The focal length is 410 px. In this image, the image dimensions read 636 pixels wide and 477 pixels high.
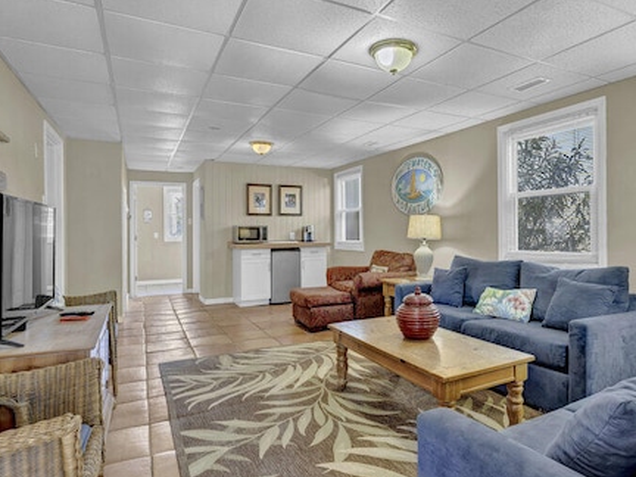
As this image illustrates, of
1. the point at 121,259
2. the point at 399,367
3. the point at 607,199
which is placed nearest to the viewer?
the point at 399,367

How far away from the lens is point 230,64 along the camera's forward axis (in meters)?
3.06

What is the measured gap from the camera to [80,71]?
3322 millimetres

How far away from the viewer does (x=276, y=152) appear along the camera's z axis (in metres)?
6.44

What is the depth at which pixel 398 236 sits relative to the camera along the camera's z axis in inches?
234

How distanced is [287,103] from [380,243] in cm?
305

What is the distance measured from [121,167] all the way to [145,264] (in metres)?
4.87

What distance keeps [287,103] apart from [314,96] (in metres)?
0.35

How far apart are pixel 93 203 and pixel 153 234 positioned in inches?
190

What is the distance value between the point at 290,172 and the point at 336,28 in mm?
5421

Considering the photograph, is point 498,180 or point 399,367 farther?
point 498,180

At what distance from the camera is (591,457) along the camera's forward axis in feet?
2.96

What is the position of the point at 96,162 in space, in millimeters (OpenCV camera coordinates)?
(-2821, -990, 5669)

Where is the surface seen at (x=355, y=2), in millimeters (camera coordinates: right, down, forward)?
(212, -1270, 2167)

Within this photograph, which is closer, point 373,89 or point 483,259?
point 373,89

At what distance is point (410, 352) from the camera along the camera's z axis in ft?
8.02

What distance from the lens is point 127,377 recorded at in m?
3.66

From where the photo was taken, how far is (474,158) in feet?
14.9

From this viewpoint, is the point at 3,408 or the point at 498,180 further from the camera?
the point at 498,180

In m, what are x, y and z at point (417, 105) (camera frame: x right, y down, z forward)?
(0.99, -1.31, 3.89)

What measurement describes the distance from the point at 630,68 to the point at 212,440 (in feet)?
12.7

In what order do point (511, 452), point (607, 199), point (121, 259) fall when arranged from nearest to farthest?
point (511, 452) < point (607, 199) < point (121, 259)

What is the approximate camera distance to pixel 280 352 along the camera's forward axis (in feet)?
13.7
